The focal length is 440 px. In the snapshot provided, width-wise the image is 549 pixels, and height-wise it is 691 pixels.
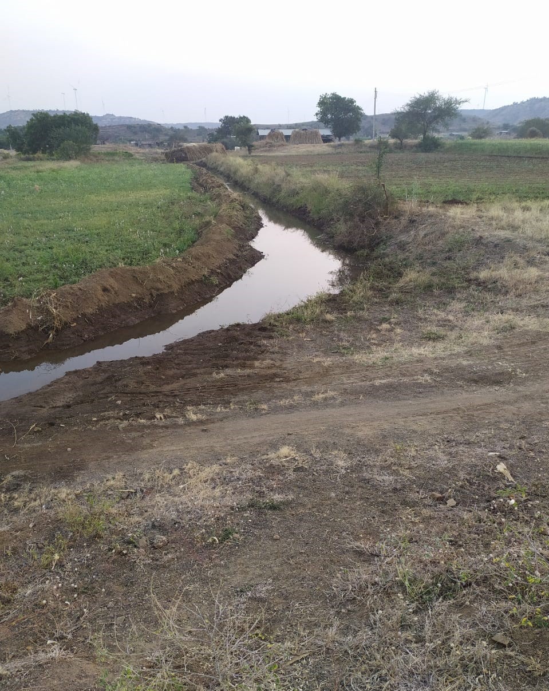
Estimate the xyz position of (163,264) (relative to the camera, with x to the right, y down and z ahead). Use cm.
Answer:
(-361, -264, 1444)

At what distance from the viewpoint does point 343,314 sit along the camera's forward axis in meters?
12.3

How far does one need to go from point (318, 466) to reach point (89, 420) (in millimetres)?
4184

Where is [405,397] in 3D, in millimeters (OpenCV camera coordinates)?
(2269, 902, 7688)

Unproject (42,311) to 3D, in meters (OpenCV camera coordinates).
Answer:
(-5.78, -0.85, 11.05)

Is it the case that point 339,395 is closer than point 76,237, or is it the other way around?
point 339,395

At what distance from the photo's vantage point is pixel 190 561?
449cm

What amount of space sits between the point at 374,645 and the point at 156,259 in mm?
13698

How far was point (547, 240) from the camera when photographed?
14125 mm

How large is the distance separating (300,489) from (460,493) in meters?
1.90

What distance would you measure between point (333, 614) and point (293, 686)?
72 cm

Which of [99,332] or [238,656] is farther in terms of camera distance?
[99,332]

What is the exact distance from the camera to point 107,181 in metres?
32.4

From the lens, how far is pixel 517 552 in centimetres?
420

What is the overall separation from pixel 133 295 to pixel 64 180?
2416 centimetres

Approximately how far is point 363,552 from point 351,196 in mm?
17653

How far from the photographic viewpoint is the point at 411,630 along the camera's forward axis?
3561 mm

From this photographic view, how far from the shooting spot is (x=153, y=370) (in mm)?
9438

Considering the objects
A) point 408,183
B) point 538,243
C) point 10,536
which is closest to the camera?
point 10,536

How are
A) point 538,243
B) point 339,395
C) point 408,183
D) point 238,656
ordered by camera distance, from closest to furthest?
point 238,656 < point 339,395 < point 538,243 < point 408,183

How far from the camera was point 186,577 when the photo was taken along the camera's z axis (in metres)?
4.30

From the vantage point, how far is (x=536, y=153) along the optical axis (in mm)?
42000

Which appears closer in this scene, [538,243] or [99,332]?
[99,332]
